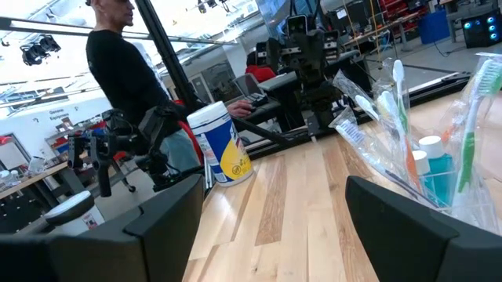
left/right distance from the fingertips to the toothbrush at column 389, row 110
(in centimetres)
14.3 cm right
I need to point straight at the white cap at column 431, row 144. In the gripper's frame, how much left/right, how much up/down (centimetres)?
20.1 cm right, 5.1 cm down
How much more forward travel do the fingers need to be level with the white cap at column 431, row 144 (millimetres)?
About 181 mm
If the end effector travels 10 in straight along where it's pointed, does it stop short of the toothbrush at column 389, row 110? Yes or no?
No
